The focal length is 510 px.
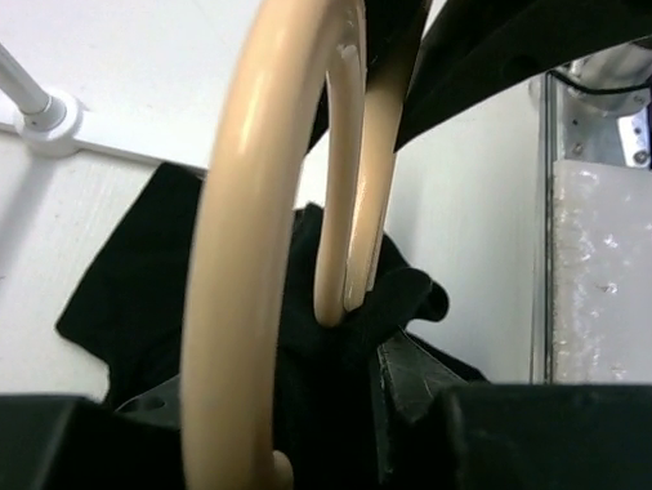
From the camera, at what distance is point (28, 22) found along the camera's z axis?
51.4cm

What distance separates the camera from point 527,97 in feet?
1.62

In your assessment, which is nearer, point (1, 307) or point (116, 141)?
point (1, 307)

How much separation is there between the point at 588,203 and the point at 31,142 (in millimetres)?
494

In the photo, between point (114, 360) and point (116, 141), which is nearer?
point (114, 360)

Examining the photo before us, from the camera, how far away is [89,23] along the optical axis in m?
0.52

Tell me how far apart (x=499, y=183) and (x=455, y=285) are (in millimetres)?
109

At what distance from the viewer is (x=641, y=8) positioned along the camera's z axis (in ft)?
0.29

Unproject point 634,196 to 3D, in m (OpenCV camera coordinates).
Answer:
(0.282, -0.044, 0.447)

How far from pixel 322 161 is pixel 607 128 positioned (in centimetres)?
27.1

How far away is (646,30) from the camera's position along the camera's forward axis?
9.3 cm

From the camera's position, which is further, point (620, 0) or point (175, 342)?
point (175, 342)

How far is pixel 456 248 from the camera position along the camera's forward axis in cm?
43.7

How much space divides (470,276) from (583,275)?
9.7 cm

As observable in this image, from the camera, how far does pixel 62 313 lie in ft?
1.33

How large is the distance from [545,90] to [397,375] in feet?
1.60

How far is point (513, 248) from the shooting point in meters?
0.44

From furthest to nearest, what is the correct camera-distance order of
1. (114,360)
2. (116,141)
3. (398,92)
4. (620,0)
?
(116,141) > (114,360) > (398,92) > (620,0)

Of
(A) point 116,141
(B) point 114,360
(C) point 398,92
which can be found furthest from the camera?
(A) point 116,141

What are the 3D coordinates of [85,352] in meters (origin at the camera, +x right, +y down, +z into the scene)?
(-0.190, 0.085, 0.402)

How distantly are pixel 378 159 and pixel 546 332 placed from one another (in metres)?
0.34

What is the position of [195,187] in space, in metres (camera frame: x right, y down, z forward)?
(-0.114, -0.050, 0.444)

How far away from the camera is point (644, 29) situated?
0.306ft
